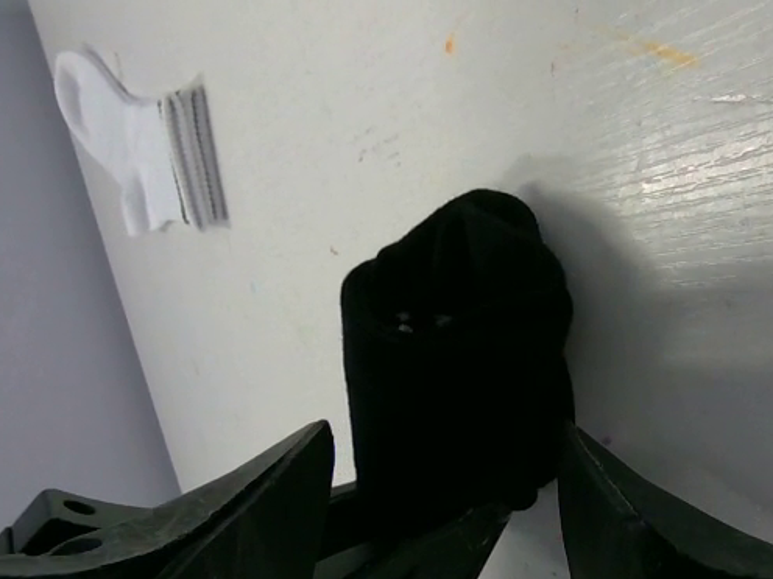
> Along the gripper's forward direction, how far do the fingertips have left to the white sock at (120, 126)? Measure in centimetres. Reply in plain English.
The axial distance from the jaws to the white sock at (120, 126) is 32.6 centimetres.
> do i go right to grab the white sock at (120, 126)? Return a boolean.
False
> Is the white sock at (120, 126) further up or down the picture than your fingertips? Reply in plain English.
The white sock at (120, 126) is further up in the picture.
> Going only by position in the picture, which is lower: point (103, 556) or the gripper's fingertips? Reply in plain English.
In the picture, point (103, 556) appears lower than the gripper's fingertips.
